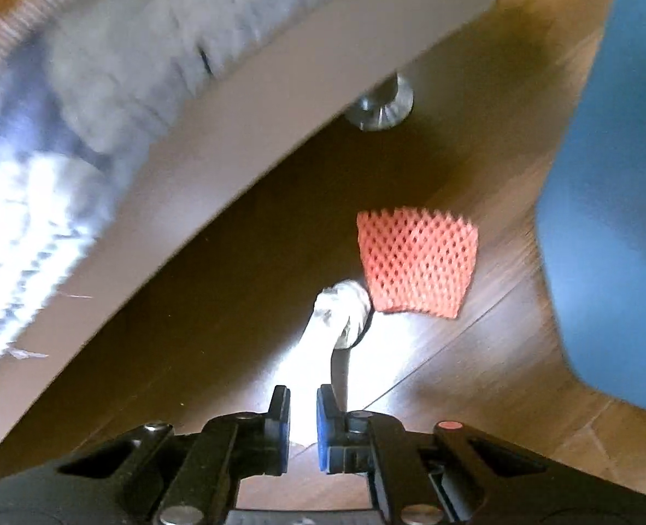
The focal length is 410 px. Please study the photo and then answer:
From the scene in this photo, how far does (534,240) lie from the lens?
1.088ft

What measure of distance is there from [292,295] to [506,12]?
0.411 metres

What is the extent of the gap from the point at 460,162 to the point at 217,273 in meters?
0.252

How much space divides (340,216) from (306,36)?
0.759ft

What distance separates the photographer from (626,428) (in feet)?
0.911

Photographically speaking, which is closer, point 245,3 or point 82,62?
point 82,62

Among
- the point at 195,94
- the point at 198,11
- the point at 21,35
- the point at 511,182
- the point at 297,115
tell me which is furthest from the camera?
the point at 511,182

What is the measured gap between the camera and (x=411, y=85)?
382 mm

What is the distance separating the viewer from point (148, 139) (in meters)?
0.116

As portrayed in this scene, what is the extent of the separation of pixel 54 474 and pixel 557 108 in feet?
1.513

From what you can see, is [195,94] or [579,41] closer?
[195,94]

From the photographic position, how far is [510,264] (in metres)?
0.332

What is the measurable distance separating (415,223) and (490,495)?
11.32 inches

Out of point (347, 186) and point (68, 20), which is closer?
point (68, 20)

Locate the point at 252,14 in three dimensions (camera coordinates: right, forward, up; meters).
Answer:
(-0.022, 0.114, 0.082)

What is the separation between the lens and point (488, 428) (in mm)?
308

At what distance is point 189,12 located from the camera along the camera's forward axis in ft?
0.320

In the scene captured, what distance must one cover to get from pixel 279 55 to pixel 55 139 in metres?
0.090

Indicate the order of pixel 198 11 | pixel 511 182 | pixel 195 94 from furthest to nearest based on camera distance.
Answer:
pixel 511 182, pixel 195 94, pixel 198 11

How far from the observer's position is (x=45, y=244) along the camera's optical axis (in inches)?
4.08

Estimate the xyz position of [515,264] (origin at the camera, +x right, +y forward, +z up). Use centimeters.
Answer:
(16.9, 33.1, 0.1)

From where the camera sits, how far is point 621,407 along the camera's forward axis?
11.15 inches

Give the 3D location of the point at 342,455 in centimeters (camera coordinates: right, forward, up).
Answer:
(0.5, 9.4, -4.8)
